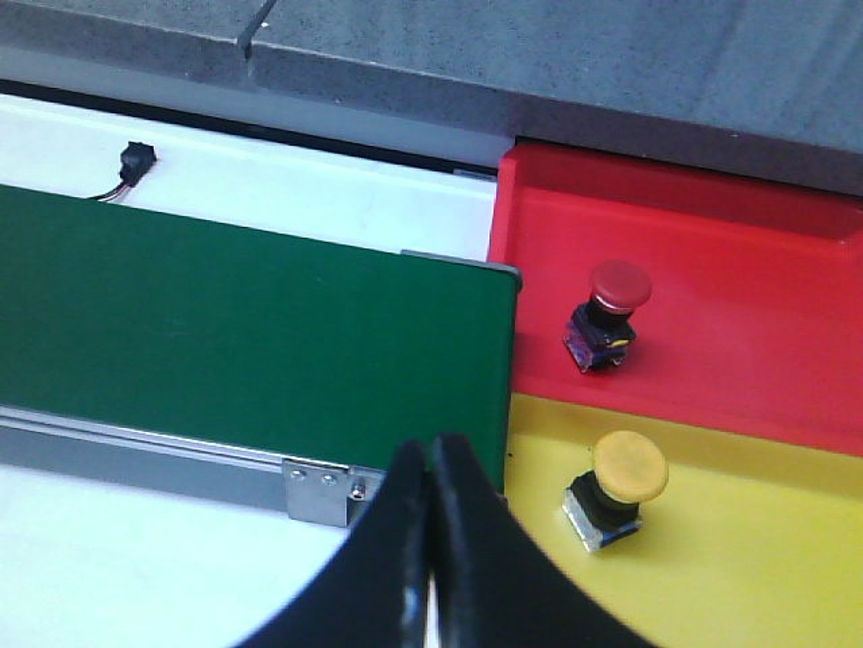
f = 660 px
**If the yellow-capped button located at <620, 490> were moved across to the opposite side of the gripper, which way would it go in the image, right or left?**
Left

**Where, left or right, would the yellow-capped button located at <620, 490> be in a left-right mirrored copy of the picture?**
Left

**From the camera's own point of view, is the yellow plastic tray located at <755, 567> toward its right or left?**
Right

